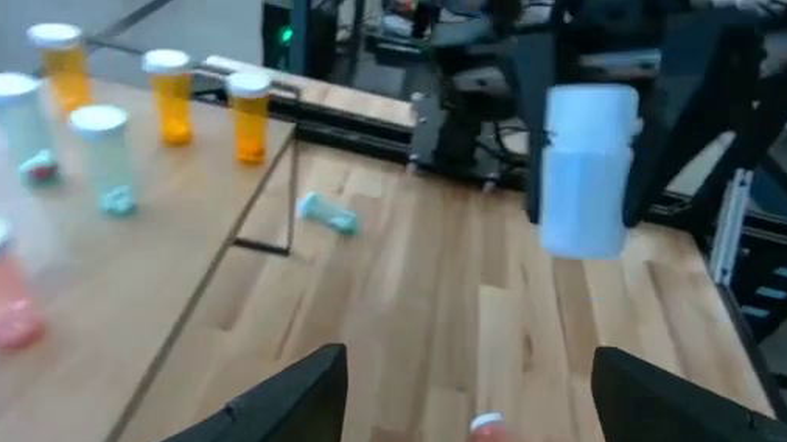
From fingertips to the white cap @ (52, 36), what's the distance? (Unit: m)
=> It measures 0.384 meters.
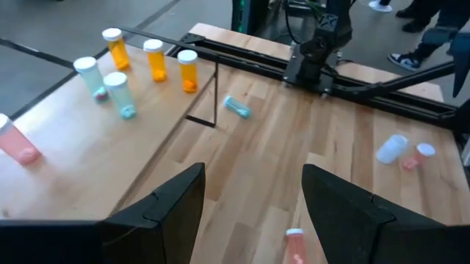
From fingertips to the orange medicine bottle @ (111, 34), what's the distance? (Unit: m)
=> It measures 0.353 meters.
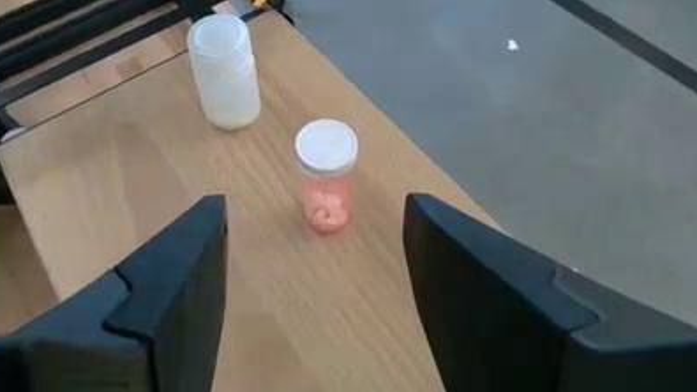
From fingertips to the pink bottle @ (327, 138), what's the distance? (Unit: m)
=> It measures 0.136 meters.
